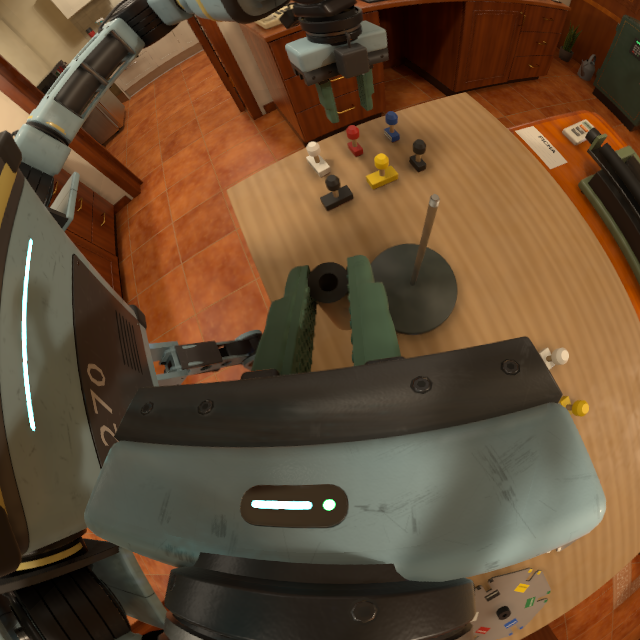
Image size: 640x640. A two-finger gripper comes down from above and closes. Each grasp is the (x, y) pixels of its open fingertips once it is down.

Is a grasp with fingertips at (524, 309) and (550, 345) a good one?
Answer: No

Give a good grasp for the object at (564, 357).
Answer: [[550, 342], [554, 373]]

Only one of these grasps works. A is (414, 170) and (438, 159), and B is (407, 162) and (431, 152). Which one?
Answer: B

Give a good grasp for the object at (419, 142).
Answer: [[410, 149], [427, 160]]

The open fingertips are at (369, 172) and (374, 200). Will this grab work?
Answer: No

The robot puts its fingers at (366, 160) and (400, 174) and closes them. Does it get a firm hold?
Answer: Yes

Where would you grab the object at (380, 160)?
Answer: [[368, 170], [394, 170]]

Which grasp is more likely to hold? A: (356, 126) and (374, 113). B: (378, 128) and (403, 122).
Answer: B

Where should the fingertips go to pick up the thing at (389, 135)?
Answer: [[381, 129], [400, 122]]

